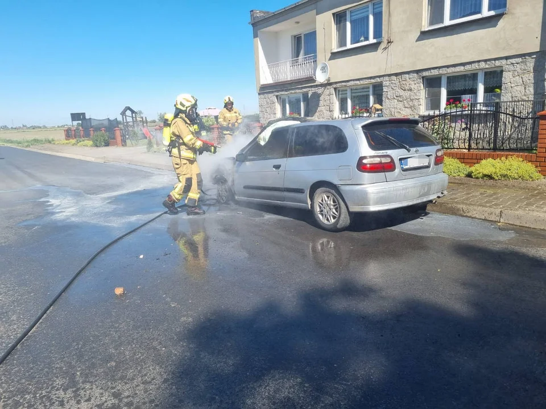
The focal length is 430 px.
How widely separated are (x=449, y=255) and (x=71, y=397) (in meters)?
4.06

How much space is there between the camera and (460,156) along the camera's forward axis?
9367 millimetres

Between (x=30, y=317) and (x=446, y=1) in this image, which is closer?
(x=30, y=317)

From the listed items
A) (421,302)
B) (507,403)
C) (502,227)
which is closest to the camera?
(507,403)

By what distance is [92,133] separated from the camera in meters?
35.7

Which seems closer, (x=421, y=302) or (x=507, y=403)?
(x=507, y=403)

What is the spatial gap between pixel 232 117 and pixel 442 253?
8510 mm

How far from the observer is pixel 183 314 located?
374cm

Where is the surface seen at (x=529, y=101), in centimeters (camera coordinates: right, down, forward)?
(583, -234, 969)

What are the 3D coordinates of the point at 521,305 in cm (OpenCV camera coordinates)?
(211, 86, 363)

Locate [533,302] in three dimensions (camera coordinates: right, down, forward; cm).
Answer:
(225, 85, 368)

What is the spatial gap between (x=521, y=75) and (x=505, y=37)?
1126mm

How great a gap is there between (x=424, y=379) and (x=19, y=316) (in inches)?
135

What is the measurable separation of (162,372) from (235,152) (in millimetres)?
7261

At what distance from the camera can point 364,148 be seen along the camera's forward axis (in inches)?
221

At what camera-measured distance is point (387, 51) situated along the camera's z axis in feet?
47.9

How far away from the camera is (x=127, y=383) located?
281cm

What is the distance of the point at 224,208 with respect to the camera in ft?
27.2

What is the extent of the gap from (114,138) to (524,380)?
33054 mm

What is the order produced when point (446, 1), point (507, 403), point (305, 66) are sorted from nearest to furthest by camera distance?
point (507, 403) < point (446, 1) < point (305, 66)

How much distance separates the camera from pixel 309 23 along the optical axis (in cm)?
1859

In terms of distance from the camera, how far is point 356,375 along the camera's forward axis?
2.76 m

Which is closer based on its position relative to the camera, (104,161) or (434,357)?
(434,357)
